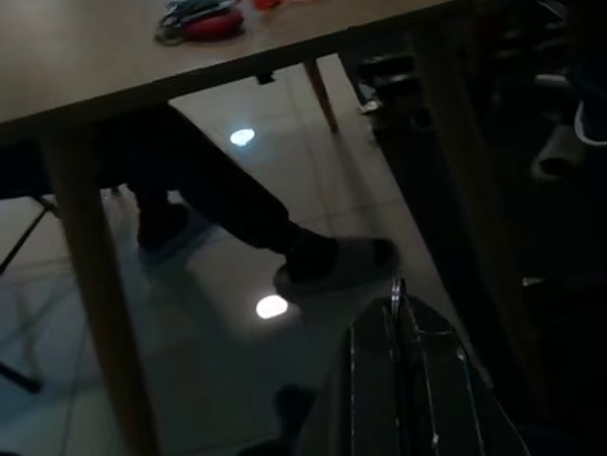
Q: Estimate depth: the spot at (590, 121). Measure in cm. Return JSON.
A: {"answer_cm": 126.3}
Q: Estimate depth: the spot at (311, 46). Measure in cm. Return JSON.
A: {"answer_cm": 48.9}
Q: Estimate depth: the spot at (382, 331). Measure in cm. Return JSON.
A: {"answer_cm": 9.2}
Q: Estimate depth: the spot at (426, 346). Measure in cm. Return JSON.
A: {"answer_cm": 8.4}
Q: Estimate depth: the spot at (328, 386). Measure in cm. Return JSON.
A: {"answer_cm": 8.5}
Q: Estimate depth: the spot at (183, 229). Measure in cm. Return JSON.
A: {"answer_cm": 150.5}
